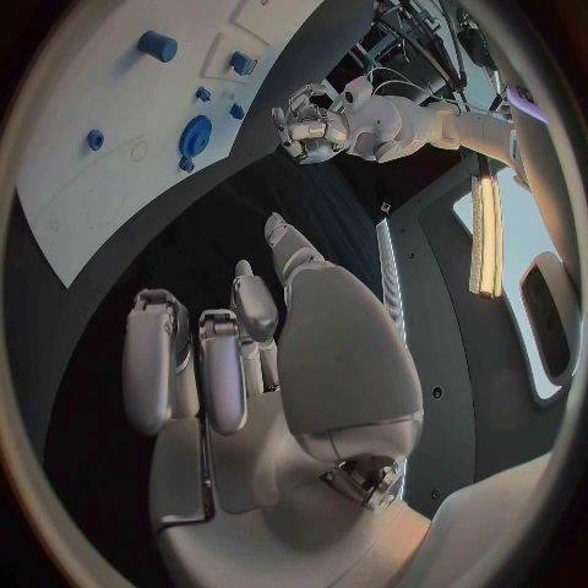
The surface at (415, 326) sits 48.7 in from the camera.
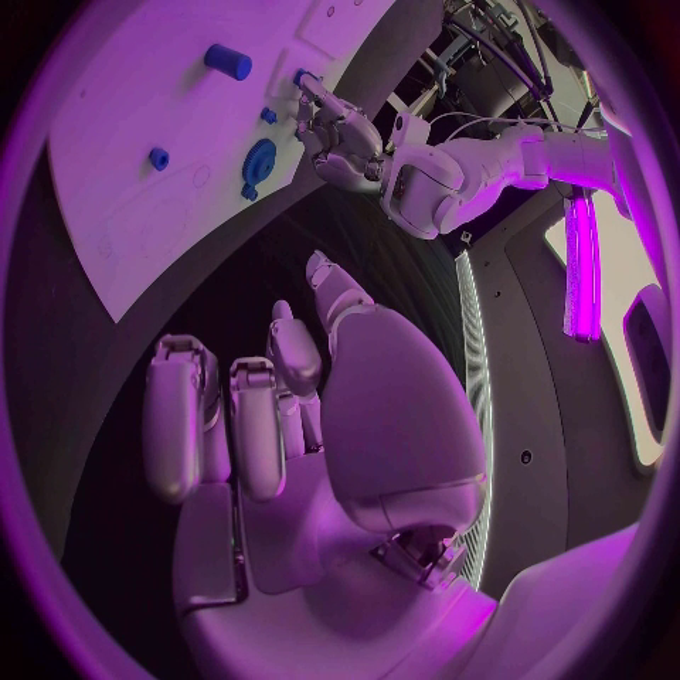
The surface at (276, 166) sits 10.8 in from the camera.
